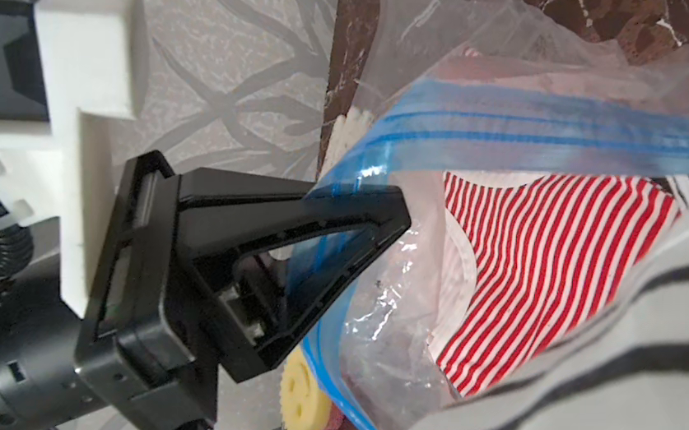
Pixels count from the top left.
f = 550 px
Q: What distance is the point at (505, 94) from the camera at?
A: roughly 18.7 cm
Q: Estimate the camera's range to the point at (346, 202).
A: roughly 19.9 cm
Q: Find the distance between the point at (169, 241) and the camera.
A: roughly 18.5 cm
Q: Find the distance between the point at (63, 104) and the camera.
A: roughly 15.0 cm
